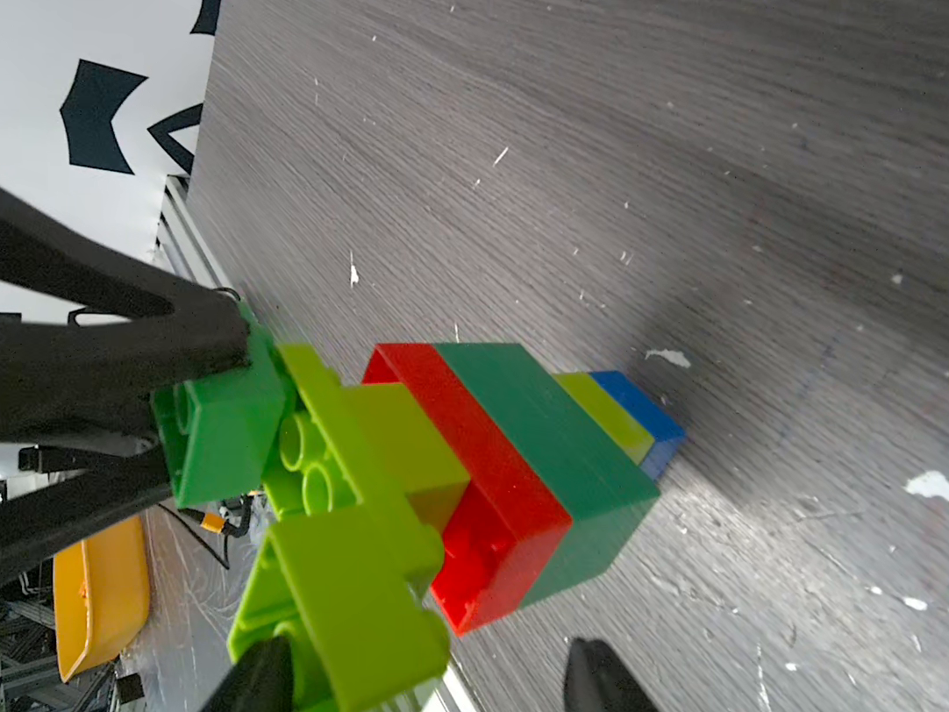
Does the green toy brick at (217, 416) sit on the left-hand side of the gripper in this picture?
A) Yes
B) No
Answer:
A) Yes
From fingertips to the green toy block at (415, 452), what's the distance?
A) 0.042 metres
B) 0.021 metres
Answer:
A) 0.042 metres
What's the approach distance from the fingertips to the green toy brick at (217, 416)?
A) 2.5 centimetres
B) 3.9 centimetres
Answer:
B) 3.9 centimetres
